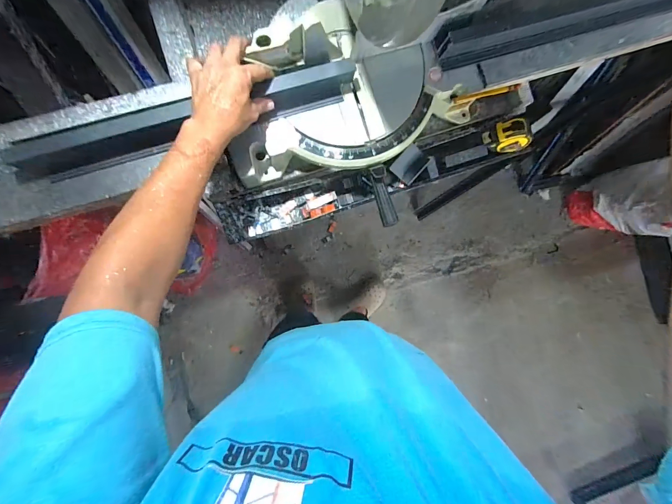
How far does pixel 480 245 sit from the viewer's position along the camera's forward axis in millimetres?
1511

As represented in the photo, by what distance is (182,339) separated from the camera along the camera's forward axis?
1342 millimetres

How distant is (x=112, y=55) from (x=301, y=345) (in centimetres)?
70.1

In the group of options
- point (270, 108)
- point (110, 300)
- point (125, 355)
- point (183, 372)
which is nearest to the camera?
point (125, 355)

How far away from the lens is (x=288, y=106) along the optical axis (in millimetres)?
520

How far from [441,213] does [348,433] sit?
132.4 cm

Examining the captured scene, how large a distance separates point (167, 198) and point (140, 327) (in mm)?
142

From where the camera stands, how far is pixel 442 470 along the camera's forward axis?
0.758ft

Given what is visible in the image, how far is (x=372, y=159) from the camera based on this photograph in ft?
1.791

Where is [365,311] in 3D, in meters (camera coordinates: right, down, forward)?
(0.127, 0.253, 1.358)

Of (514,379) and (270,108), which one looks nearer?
(270,108)

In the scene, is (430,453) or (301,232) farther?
(301,232)

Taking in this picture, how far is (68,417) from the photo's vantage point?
0.650 ft

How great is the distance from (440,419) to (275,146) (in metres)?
0.449

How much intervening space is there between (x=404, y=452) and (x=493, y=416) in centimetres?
153.6

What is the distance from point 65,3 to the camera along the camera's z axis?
57.6cm

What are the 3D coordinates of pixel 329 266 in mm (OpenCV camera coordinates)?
(-30, 62, 1419)

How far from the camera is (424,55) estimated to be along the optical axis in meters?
0.554

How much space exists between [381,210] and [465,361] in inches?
50.47

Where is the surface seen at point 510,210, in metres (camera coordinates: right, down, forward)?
(0.838, -0.202, 1.534)

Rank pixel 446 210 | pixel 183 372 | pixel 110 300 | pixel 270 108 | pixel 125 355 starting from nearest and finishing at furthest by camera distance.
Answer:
pixel 125 355
pixel 110 300
pixel 270 108
pixel 183 372
pixel 446 210

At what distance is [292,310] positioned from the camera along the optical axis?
1.379 meters
